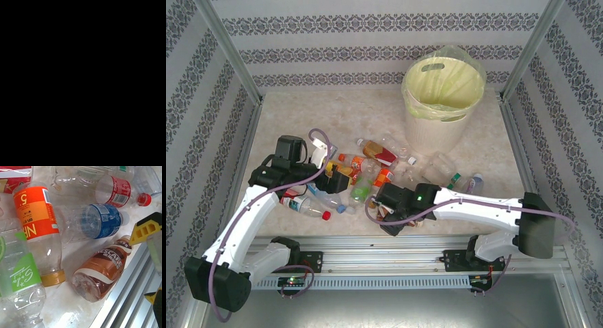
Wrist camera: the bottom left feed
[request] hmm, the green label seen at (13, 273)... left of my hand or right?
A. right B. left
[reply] B. left
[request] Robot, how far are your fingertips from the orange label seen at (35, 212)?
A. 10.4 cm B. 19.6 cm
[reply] B. 19.6 cm
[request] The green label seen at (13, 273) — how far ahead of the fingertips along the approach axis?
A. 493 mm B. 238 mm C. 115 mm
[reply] C. 115 mm
